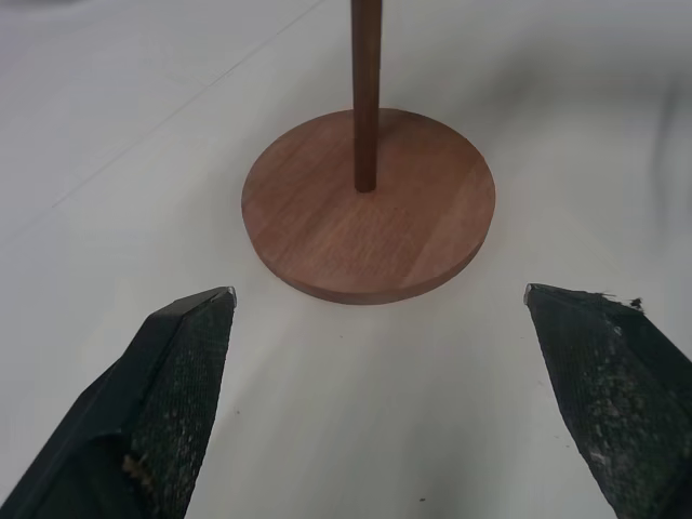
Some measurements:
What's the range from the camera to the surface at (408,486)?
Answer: About 15.7 cm
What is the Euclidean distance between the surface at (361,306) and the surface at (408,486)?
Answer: About 7.9 cm
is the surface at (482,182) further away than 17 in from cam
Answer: No
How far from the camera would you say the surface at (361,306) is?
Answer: About 20.2 cm
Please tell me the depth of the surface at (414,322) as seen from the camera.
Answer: About 19.6 cm
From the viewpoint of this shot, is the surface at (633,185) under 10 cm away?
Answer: No
